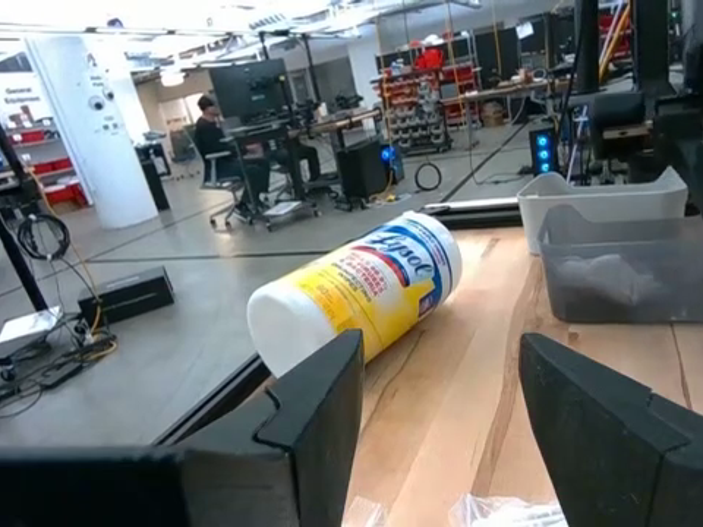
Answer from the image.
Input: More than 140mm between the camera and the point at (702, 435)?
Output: nope
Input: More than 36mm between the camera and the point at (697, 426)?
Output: yep
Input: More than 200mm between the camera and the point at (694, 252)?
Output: yep
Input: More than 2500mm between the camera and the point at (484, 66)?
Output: yep
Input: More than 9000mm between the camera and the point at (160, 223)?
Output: nope
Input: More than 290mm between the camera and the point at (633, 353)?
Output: yep
